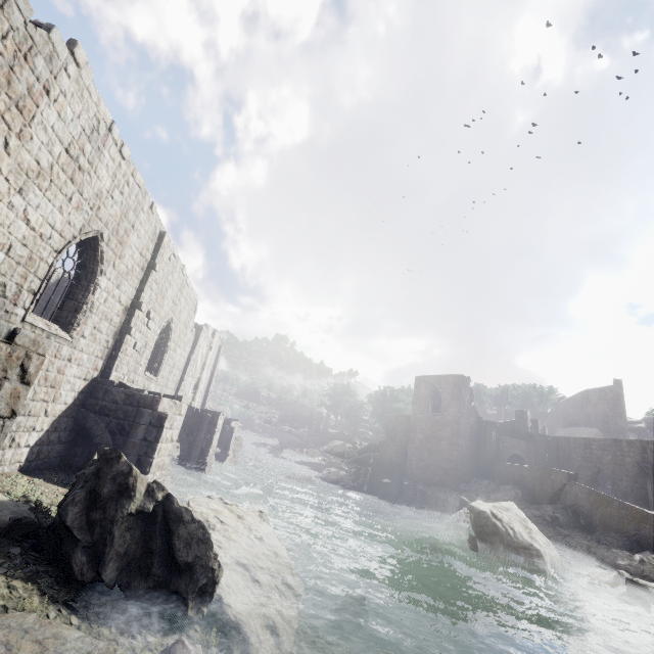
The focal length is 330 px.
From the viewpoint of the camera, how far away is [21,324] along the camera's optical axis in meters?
8.08

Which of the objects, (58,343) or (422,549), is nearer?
(58,343)

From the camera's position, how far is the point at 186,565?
6605mm

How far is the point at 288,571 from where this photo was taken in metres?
9.66

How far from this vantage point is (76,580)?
243 inches

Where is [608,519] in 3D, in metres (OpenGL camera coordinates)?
(17.85, -12.21, -20.73)

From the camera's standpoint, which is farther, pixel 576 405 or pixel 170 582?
pixel 576 405

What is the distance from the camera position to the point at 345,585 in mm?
11273

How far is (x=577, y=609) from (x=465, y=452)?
61.7 feet

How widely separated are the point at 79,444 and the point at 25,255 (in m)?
6.94

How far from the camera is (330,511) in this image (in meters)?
23.0

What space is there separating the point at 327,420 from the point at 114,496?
58.8 m

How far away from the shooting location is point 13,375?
15.6ft

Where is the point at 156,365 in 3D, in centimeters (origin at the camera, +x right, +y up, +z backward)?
(-928, -209, -1783)

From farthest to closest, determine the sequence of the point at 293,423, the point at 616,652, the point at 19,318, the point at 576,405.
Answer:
the point at 293,423 > the point at 576,405 > the point at 616,652 > the point at 19,318

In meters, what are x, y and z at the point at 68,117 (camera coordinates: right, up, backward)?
(-6.18, 5.03, -7.83)

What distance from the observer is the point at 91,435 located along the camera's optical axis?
1098 centimetres

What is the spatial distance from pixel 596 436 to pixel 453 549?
5534cm

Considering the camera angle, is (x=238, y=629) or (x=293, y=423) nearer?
(x=238, y=629)

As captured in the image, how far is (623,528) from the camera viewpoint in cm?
1977

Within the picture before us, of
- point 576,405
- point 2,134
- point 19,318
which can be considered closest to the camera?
point 2,134

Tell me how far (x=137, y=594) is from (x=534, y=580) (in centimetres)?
1700

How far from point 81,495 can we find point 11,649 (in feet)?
8.96
